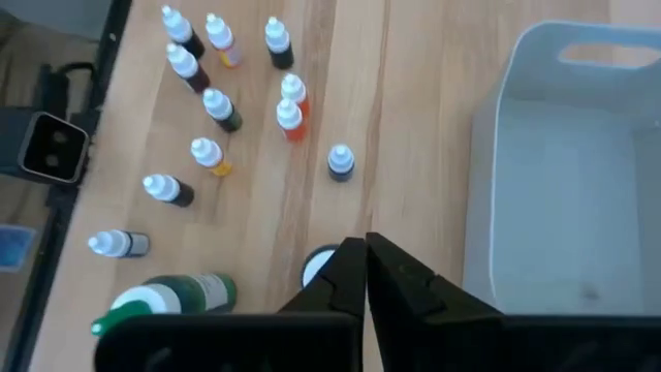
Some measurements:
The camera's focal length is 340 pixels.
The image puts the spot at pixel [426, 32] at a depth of 285 mm.
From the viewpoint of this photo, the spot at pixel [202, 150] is 224 mm away.
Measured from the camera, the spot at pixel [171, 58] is 242 mm away.
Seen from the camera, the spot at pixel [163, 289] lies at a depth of 160 mm.
